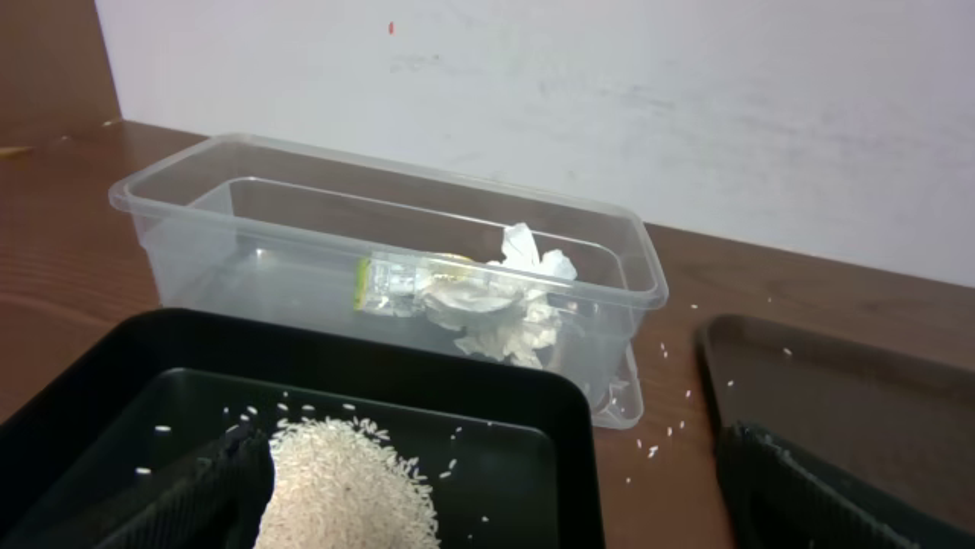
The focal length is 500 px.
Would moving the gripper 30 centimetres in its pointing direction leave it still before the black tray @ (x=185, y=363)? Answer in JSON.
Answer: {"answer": false}
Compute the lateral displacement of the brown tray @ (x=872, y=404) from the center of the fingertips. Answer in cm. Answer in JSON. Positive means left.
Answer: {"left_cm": -29.5}
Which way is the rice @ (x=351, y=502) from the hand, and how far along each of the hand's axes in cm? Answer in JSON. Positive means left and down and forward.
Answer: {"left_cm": 7.0, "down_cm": 14.0, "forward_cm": 10.1}
